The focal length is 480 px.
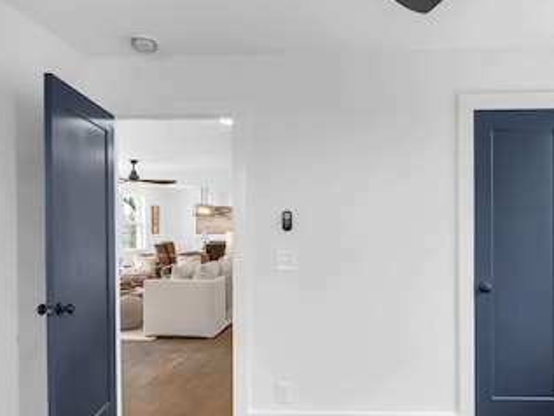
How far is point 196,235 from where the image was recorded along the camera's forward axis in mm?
12008

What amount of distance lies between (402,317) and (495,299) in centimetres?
58

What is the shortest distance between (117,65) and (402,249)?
7.11ft

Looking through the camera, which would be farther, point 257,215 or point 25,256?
point 257,215

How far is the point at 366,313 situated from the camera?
2925 mm

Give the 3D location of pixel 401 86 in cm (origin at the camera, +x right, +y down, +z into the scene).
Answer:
(78, -75, 298)

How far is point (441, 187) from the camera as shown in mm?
2910

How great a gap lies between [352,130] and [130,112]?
143 centimetres

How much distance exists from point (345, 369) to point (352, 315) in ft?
1.13

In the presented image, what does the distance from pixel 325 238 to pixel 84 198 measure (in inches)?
55.5

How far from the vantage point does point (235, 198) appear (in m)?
3.05

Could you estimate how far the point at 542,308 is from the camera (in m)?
2.79

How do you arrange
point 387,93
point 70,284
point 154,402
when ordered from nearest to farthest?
point 70,284
point 387,93
point 154,402

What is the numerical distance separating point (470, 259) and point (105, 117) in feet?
7.80

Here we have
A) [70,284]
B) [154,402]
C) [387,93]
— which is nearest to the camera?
[70,284]

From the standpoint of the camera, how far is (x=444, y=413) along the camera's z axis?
2.81 m

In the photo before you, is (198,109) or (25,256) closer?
(25,256)

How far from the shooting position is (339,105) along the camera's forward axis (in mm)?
3018

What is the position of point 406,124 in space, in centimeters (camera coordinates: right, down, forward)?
(82, -51, 296)

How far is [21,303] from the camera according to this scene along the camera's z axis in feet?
8.30

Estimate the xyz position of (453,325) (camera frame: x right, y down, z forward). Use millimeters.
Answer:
(1110, 739, 2849)

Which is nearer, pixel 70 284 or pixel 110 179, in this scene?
pixel 70 284

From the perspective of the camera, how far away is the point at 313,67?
305cm
